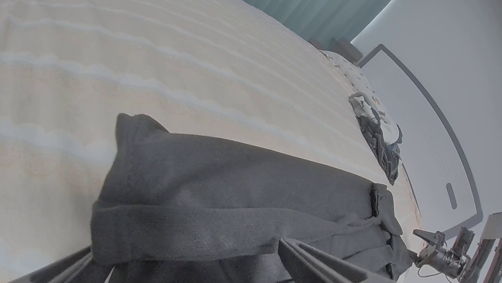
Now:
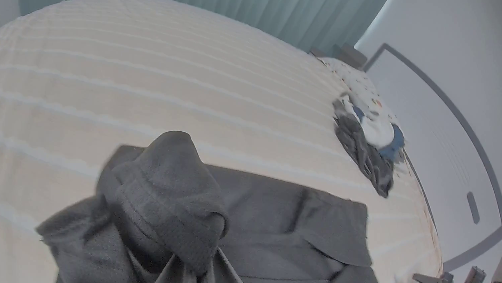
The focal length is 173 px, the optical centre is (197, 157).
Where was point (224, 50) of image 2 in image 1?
[276, 43]
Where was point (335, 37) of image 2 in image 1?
[334, 31]
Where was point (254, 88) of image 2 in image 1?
[315, 90]
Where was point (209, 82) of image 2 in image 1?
[294, 83]
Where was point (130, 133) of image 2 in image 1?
[287, 141]
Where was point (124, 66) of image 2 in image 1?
[226, 51]
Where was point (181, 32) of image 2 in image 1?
[233, 16]
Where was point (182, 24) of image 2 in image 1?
[224, 6]
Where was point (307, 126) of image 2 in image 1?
[350, 127]
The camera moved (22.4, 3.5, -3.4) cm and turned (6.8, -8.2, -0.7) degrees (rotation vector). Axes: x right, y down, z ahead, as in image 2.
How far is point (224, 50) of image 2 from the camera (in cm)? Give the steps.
In image 1: (276, 43)
Lens distortion: too large to triangulate
Estimated depth ~ 47.4 cm
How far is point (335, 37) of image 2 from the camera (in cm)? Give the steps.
In image 1: (334, 31)
Lens distortion: too large to triangulate
Estimated depth ~ 111.1 cm
